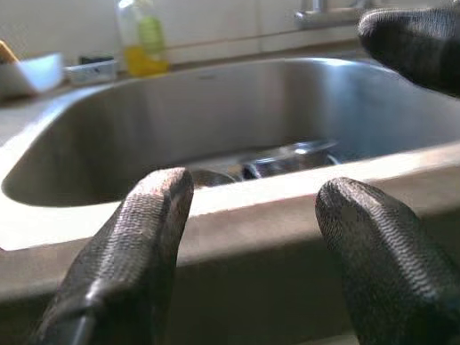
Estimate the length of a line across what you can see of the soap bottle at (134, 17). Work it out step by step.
True size ≈ 6.7 cm
Endpoints: (117, 21), (156, 14)
Size in the image = √((156 − 117)² + (21 − 14)²) = 40 px
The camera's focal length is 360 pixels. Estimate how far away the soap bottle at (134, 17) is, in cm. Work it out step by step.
Depth = focal length × true size ÷ size in the image = 360 × 6.7 ÷ 40 = 60.3 cm
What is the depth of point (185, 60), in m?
0.702
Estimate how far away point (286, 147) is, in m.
0.667
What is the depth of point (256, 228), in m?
0.180
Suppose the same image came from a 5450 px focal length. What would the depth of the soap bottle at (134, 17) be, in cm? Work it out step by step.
Depth = focal length × true size ÷ size in the image = 5450 × 6.7 ÷ 40 = 912.9 cm
